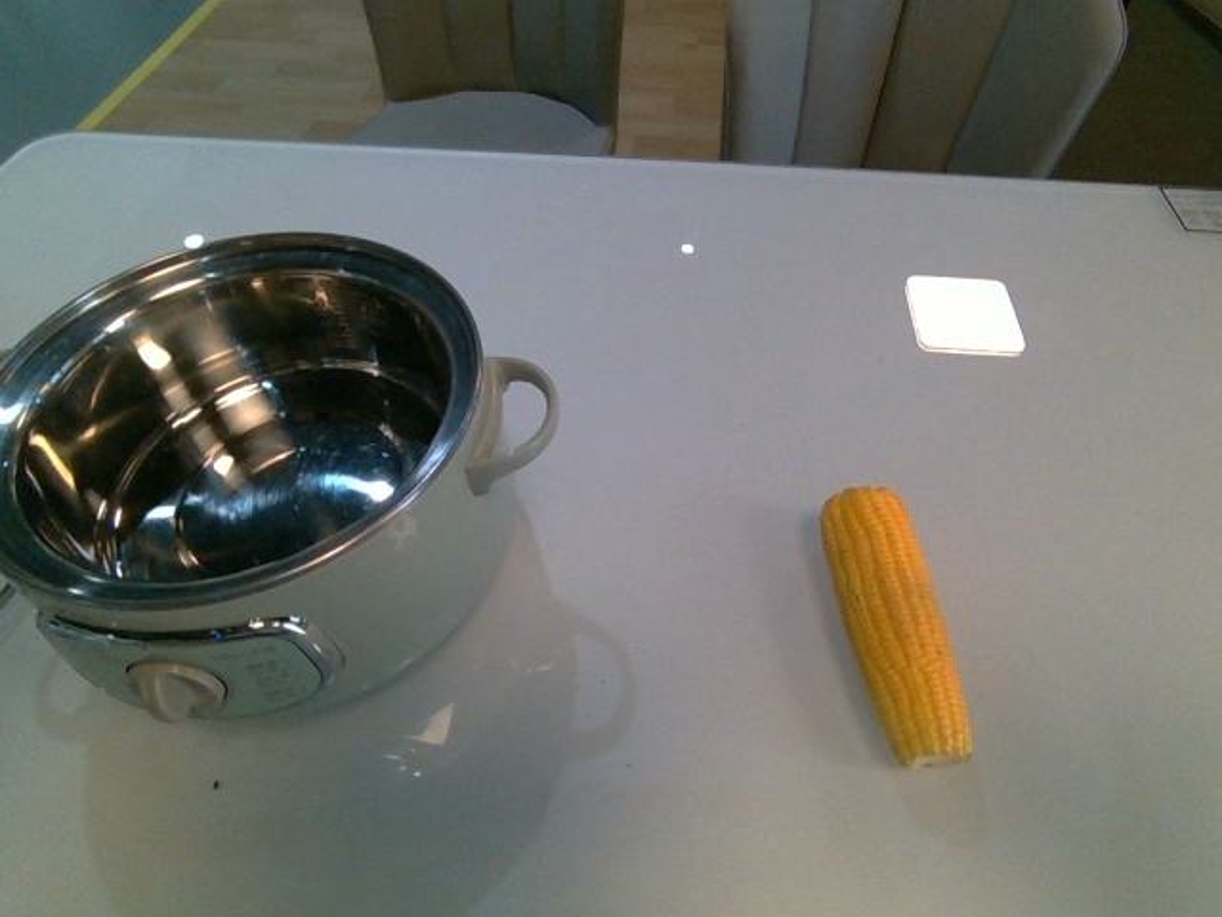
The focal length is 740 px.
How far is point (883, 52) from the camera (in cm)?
108.4
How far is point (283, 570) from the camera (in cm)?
29.9
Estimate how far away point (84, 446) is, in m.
0.430
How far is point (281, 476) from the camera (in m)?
0.438
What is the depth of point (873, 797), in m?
0.386
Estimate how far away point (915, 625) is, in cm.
38.6
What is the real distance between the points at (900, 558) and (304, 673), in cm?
30.8
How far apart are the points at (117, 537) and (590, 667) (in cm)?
27.2
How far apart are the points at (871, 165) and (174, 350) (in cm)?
101.5
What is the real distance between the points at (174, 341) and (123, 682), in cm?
18.3
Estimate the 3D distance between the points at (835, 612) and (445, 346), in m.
0.265
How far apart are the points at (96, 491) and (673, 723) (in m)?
0.350
